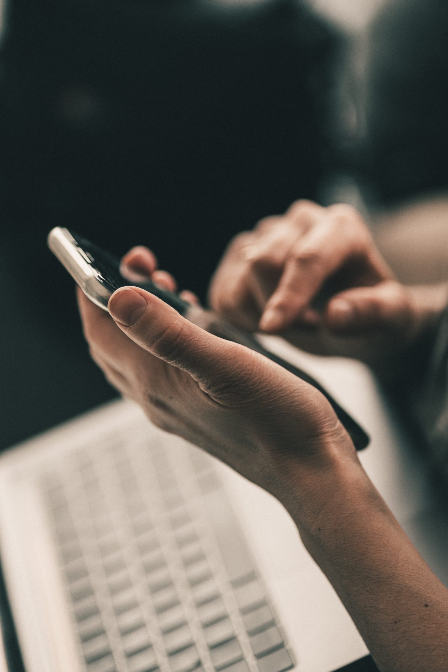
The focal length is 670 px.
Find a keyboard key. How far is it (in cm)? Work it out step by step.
Location: (228, 537)
Endpoints: (212, 491), (242, 578)
Apparent span = sqrt((242 - 212)^2 + (578 - 491)^2) = 92 px
Actual span: about 7.0 cm
Depth = focal length * actual span / apparent span = 670 * 7.0 / 92 = 51.0 cm
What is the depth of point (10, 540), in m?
0.527
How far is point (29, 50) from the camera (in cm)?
68.9
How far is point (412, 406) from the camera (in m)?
0.575
